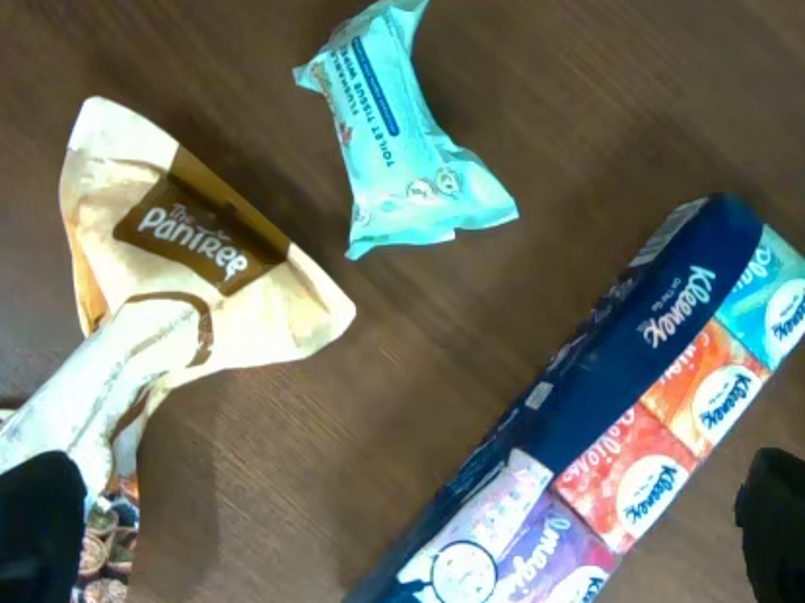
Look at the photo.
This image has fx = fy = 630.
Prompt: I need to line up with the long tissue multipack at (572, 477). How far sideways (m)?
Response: Best guess: 0.058 m to the right.

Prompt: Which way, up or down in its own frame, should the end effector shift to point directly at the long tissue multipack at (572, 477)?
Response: You'd move down.

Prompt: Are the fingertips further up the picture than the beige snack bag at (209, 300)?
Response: No.

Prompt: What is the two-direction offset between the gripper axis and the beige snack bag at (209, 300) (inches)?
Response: You'd move 3.8 in to the left and 2.4 in down.

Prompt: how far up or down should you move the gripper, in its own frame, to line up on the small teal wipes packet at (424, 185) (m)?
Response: Move 0.020 m down.

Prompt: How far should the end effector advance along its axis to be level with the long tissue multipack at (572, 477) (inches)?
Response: That'd be 5.1 in.

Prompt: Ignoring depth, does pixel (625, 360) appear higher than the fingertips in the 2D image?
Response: Yes.

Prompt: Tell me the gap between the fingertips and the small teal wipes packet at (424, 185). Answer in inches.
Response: Approximately 7.8 in.

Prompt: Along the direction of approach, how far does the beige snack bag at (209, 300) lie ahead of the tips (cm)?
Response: It's 16.5 cm.

